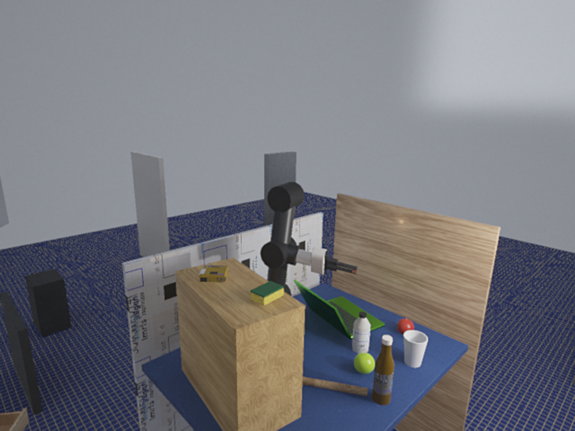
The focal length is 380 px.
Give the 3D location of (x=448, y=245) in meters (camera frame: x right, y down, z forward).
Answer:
(0.696, 0.130, 1.630)

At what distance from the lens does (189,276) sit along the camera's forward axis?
1242 mm

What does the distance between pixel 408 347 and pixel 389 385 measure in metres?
0.228

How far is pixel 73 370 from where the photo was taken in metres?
2.409

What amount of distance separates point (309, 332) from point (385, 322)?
0.361 m

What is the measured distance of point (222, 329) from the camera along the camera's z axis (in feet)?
3.309

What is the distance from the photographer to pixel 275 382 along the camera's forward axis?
1.073 meters

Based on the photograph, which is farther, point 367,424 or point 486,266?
point 486,266

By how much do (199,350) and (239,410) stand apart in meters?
0.244

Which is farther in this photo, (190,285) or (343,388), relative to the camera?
(343,388)

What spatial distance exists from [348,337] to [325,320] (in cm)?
15.4

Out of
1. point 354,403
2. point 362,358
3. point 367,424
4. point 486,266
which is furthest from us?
point 486,266

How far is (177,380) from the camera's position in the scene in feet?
4.334

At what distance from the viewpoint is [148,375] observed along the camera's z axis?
1.363 meters

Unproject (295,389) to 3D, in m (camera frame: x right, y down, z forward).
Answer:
(0.023, 0.520, 1.128)

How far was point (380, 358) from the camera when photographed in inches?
47.26

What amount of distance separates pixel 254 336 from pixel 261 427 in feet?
1.014

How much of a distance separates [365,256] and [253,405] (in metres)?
1.092

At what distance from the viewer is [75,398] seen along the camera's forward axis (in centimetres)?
218.0

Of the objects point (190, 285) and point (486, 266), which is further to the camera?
point (486, 266)

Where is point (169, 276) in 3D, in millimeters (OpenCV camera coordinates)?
(-452, 232, 1445)

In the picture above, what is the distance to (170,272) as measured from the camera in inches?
56.88

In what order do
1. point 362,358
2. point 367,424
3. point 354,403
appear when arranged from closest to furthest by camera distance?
point 367,424 < point 354,403 < point 362,358
